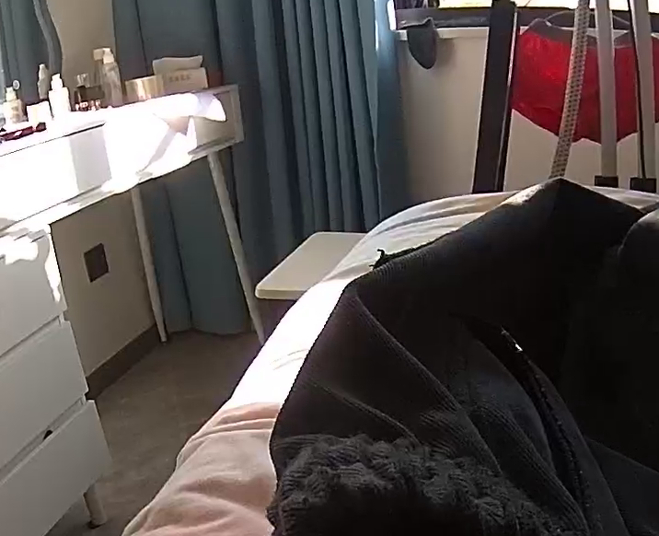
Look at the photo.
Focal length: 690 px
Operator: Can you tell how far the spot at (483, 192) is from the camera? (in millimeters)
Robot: 1086 mm.
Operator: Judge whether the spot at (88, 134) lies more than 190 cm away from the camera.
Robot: Nope.
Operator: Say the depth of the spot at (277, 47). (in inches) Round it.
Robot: 72 in.
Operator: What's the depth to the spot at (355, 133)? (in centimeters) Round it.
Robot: 182 cm.
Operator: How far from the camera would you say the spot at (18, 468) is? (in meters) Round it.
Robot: 1.04 m.
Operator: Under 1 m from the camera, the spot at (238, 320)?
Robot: Nope.
